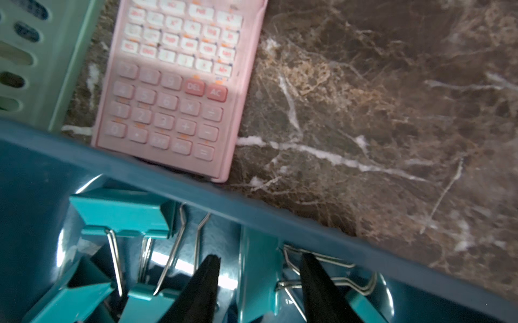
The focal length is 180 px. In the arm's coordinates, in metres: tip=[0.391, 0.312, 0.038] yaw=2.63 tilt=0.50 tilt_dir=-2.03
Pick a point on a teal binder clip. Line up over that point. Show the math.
Teal binder clip: pixel (259, 255)
Where the gripper would land: (258, 256)
Error right in the image ≈ 0.000 m
Error up in the image ≈ -0.001 m
Image right, in the arm's axes = (cos(yaw), sin(yaw)) = (cos(2.63), sin(2.63)) = (-0.872, 0.490)
Image up, in the arm's axes = (-sin(yaw), cos(yaw)) = (-0.490, -0.872)
Move = error right × image right + error up × image up = 0.000 × (-0.872, 0.490) + (-0.001) × (-0.490, -0.872) = (0.000, 0.001) m
Target = tip + move = (0.391, 0.312) + (0.000, 0.001) = (0.391, 0.313) m
Length of the move = √(0.000² + 0.001²) = 0.001 m
Lined up to begin with (within 0.02 m)? 0.001 < 0.02, so yes
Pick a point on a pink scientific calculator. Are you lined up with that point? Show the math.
Pink scientific calculator: pixel (182, 54)
Where the gripper would land: (258, 256)
Error right in the image ≈ -0.043 m
Error up in the image ≈ 0.105 m
Image right, in the arm's axes = (cos(yaw), sin(yaw)) = (cos(2.63), sin(2.63)) = (-0.872, 0.490)
Image up, in the arm's axes = (-sin(yaw), cos(yaw)) = (-0.490, -0.872)
Move = error right × image right + error up × image up = -0.043 × (-0.872, 0.490) + 0.105 × (-0.490, -0.872) = (-0.014, -0.113) m
Target = tip + move = (0.391, 0.312) + (-0.014, -0.113) = (0.377, 0.199) m
Length of the move = √((-0.014)² + (-0.113)²) = 0.114 m
Lined up (within 0.02 m)? 0.114 ≥ 0.02, so no
